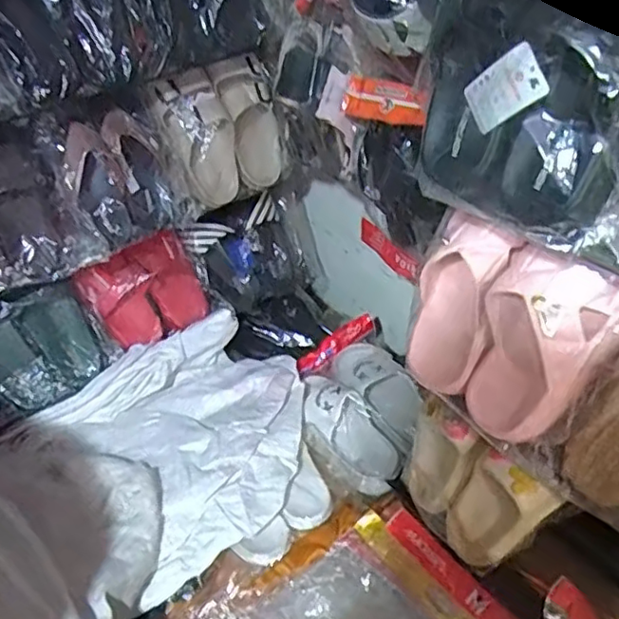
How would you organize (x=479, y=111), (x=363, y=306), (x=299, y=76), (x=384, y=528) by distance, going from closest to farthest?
(x=479, y=111) → (x=384, y=528) → (x=299, y=76) → (x=363, y=306)

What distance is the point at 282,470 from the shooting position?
3.190ft

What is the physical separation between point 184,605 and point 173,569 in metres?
0.049

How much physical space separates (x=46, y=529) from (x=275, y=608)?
346 mm

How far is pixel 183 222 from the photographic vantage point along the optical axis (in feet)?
3.430

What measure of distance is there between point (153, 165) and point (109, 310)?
0.267m

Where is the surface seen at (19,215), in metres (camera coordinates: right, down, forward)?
(-0.423, -0.136, 0.903)

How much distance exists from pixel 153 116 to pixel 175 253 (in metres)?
0.236

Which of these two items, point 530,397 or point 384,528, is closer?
point 530,397

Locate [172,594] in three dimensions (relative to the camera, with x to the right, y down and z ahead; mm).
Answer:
(-188, 391, 848)

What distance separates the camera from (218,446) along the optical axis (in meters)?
0.971

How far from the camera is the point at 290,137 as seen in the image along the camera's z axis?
1034 millimetres

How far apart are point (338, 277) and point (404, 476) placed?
2.168 ft

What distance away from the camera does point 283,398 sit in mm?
1062

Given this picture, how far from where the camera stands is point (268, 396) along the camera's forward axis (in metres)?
1.059

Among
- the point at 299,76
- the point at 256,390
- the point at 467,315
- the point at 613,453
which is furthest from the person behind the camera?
the point at 256,390

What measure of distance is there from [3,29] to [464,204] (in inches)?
23.77

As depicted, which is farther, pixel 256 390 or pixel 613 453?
pixel 256 390

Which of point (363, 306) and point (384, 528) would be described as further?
point (363, 306)

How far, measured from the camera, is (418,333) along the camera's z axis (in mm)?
675

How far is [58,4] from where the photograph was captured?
794mm

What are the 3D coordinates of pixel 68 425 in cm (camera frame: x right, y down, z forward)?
(-40.6, 19.6, 104.3)

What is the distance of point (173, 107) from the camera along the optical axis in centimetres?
98.6
